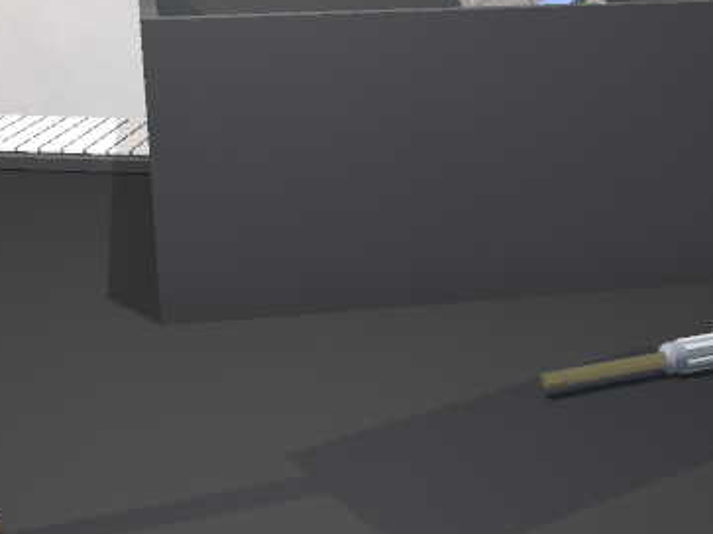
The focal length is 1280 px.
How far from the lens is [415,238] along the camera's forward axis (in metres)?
0.730

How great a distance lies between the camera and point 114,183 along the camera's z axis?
3.275 feet

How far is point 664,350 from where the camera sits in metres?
0.642

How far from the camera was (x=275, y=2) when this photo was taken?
961 mm

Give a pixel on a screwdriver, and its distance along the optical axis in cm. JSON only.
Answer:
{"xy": [668, 360], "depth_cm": 63.9}

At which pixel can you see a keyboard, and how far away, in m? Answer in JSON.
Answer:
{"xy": [6, 142], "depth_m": 1.056}

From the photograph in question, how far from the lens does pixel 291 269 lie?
2.374ft
